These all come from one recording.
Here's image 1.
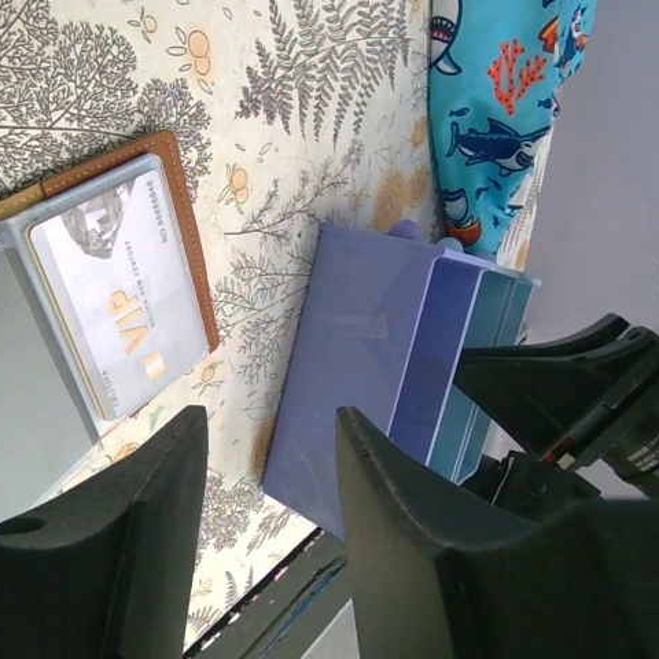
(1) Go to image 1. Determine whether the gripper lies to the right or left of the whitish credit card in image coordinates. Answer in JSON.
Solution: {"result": "right"}
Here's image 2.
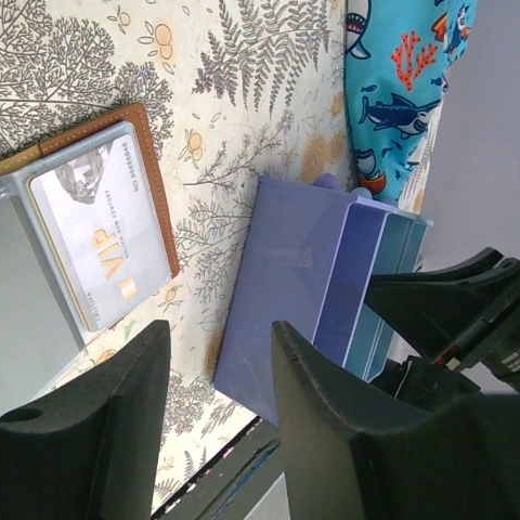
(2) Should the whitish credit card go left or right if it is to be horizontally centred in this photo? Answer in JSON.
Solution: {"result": "right"}
